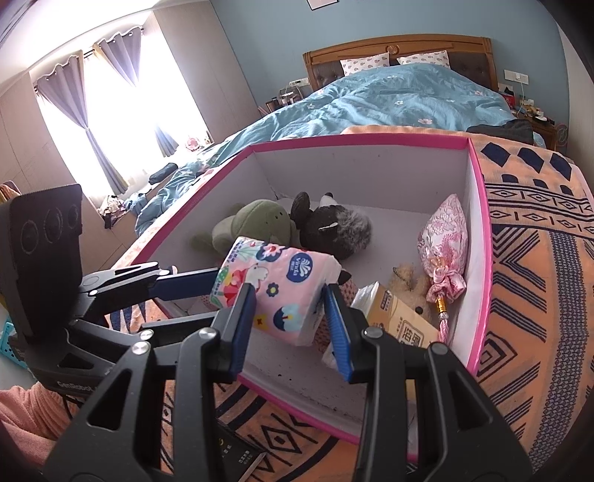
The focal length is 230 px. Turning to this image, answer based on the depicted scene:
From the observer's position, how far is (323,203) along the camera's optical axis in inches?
9.27

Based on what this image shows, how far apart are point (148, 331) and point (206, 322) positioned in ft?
0.104

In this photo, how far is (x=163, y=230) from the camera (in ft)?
0.780

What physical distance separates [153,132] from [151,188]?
662 millimetres

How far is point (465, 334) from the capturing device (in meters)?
0.084

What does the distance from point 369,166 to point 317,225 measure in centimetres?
9.6

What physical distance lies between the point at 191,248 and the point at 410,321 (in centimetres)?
24.9

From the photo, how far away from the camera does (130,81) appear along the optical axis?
1.552m

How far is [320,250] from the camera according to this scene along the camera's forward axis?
216 millimetres

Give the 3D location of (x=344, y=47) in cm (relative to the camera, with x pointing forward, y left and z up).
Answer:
(148.7, -50.2, 165.2)

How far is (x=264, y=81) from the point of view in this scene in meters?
2.277

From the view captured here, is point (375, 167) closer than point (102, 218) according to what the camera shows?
Yes

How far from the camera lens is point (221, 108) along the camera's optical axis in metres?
2.271

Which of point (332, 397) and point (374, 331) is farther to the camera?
point (332, 397)

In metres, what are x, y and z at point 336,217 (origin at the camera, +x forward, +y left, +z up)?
(0.211, -0.046, 0.015)

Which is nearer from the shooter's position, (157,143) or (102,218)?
(102,218)

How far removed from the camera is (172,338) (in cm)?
9.5

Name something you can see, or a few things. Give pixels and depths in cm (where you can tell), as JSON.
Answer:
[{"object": "pink flowered tissue pack", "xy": [277, 289], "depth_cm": 12.3}, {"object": "dark plush", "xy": [334, 230], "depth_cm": 20.2}, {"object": "yellow carton", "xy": [397, 315], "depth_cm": 11.1}, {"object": "pink sachet", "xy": [444, 237], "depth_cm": 14.6}, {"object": "pink-rimmed white box", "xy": [479, 230], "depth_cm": 10.9}, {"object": "dark booklet", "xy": [238, 452]}]
